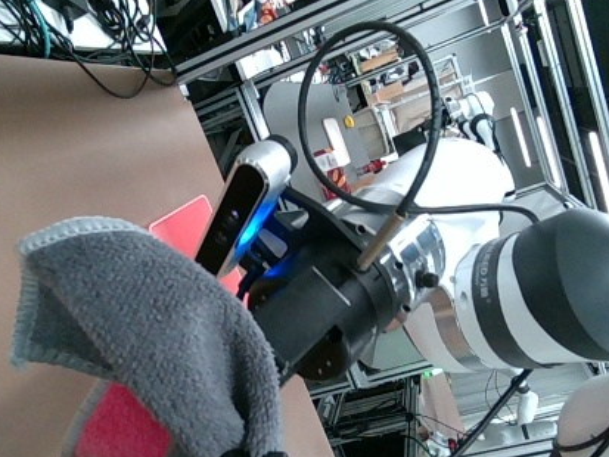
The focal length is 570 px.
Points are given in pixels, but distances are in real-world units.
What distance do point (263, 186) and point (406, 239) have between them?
0.351 feet

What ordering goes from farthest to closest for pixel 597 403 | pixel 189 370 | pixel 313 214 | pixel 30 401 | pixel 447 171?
pixel 30 401 → pixel 597 403 → pixel 447 171 → pixel 313 214 → pixel 189 370

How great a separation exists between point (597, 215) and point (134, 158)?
91.0 cm

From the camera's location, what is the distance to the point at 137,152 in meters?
1.12

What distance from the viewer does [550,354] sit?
0.35 metres

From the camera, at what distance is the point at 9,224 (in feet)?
2.39

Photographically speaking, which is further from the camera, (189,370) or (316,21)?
(316,21)

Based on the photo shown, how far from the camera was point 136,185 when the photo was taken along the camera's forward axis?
1.07 meters

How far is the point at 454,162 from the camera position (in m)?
0.40

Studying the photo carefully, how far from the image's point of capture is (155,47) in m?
1.39

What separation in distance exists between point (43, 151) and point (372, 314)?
69.6 cm

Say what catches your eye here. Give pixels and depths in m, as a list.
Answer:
- cloth (152, 335): 0.151 m

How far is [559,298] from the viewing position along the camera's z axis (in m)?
0.33

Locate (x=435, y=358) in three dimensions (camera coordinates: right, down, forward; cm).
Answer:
(9.5, 9.5, 41.0)

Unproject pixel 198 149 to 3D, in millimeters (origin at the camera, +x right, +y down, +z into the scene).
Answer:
(-260, -192, 1412)

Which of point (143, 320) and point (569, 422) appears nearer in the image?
point (143, 320)

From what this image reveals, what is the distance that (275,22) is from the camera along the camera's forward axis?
1.43 m

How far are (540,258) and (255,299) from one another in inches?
6.75
